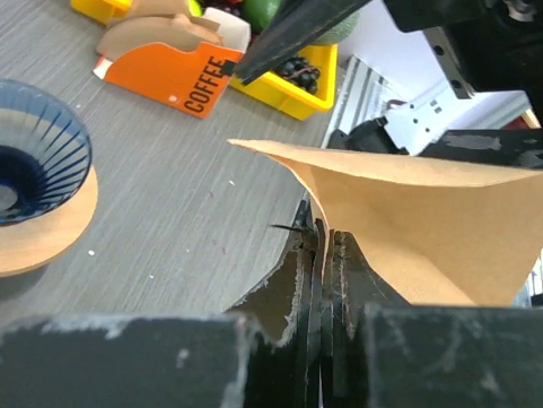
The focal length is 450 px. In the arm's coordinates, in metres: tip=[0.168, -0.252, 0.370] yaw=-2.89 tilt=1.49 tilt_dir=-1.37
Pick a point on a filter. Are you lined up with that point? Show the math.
Filter: pixel (31, 144)
Going straight down, the gripper lands at: (114, 392)
Offset right in the picture ≈ -0.116 m
Offset up in the picture ≈ 0.123 m
Picture right, in the arm's axes = (cos(yaw), sin(yaw)) = (cos(-2.89), sin(-2.89)) = (-0.969, -0.249)
Picture up, in the arm's axes = (-sin(yaw), cos(yaw)) = (0.249, -0.969)
Move = offset right × picture right + offset up × picture up = -0.116 × (-0.969, -0.249) + 0.123 × (0.249, -0.969) = (0.143, -0.090) m
New position = tip + move = (0.168, -0.252) + (0.143, -0.090) = (0.311, -0.342) m
Length of the move = √(0.143² + (-0.090)²) = 0.169 m
Lined up (within 0.02 m)? 0.169 ≥ 0.02, so no
